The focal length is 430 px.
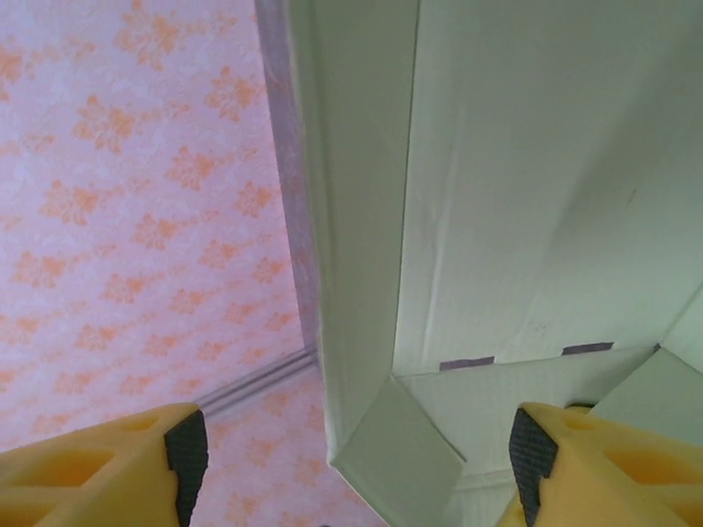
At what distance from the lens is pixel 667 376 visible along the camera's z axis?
0.157 m

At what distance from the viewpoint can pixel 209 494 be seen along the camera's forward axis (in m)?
0.725

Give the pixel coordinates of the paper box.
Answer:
[494,198]

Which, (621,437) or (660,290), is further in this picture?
(660,290)

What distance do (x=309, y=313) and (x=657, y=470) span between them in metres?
0.641

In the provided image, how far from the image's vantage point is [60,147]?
0.397 m

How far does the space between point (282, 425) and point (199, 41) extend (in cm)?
65.8

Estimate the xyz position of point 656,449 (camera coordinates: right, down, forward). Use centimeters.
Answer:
(4.9, 3.1, 6.9)

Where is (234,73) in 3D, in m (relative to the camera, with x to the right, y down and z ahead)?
(-0.123, -0.189, 0.431)

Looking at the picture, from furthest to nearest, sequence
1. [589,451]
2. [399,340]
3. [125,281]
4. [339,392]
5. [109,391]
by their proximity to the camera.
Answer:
1. [109,391]
2. [125,281]
3. [399,340]
4. [339,392]
5. [589,451]

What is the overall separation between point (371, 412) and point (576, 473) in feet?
0.261

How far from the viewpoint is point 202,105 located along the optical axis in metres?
0.438

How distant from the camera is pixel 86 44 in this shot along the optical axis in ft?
1.164

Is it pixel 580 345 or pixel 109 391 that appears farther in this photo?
pixel 109 391

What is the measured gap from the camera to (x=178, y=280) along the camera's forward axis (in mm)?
582

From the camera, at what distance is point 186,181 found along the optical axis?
486 mm

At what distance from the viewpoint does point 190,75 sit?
412mm

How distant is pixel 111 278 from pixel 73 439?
51.7 cm
